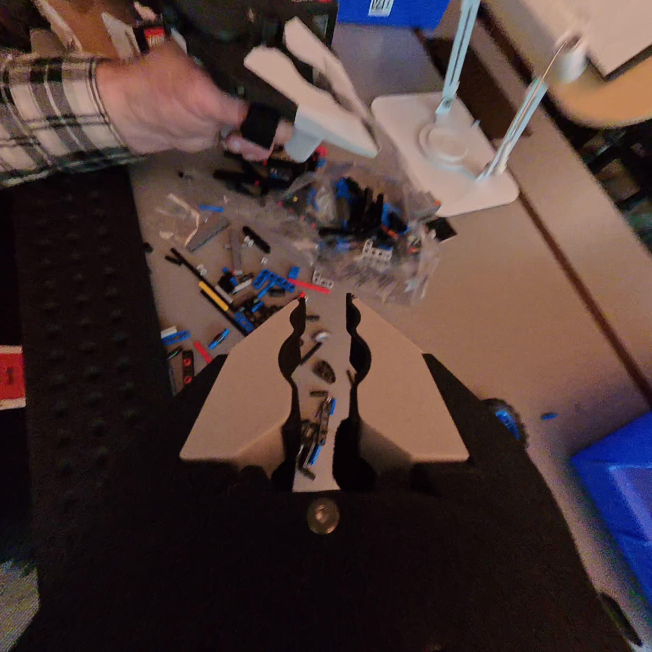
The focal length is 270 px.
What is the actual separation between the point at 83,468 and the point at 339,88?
32.6cm

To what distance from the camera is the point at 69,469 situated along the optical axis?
19.6 centimetres

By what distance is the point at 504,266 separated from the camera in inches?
14.37

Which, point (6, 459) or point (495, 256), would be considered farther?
point (495, 256)

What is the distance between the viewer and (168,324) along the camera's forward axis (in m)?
0.262

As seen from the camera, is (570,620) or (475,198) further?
(475,198)

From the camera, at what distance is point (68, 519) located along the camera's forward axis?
0.616ft

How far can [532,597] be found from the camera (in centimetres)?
4.1

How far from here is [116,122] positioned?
22.3 cm

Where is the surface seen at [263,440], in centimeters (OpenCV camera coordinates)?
(-1.5, 2.8, 6.6)

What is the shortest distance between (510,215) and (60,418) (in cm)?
55.8

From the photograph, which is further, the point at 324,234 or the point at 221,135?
the point at 324,234

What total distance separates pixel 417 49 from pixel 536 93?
34.8 centimetres

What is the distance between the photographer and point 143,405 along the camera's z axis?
0.712 feet

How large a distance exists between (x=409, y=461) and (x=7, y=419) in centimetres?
39.6

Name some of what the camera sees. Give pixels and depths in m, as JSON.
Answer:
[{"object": "black mat", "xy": [88, 282], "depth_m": 0.238}, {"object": "bag", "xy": [370, 233], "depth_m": 0.308}]

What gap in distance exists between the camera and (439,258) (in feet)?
1.143

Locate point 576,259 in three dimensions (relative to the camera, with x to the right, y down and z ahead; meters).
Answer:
(0.362, -0.096, 0.395)
